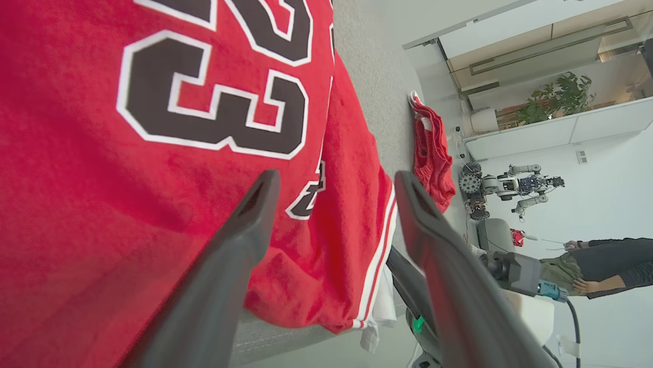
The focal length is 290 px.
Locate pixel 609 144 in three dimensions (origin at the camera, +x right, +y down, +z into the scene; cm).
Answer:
(263.0, -36.1, 255.7)

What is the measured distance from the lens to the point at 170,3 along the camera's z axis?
9.7 centimetres

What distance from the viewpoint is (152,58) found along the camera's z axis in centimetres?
10.0

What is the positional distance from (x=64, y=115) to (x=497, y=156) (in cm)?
354.5

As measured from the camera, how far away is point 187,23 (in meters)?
0.103

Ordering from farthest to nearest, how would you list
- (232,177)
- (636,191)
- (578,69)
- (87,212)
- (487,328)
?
(578,69), (636,191), (232,177), (87,212), (487,328)

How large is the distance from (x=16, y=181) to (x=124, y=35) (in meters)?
0.059

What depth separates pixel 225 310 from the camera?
67mm

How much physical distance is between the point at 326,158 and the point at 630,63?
14.034 feet

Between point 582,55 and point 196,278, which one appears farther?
point 582,55

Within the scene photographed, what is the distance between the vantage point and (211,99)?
11.6 cm

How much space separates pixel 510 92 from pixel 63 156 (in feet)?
13.754

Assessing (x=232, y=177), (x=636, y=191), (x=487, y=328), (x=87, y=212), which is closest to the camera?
(x=487, y=328)

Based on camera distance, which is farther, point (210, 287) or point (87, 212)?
point (87, 212)

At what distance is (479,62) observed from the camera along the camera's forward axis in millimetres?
3127

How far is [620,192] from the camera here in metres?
2.408

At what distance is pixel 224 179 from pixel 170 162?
0.075 feet

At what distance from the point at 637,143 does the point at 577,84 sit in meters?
1.029

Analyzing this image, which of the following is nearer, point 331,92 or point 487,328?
point 487,328

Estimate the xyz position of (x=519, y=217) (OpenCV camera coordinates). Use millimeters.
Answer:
(1821, 318, 2715)

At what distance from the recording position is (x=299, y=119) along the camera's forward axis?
0.471ft

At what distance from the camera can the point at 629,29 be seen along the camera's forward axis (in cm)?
248.9

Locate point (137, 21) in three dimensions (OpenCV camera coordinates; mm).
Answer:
(-66, -56, 94)
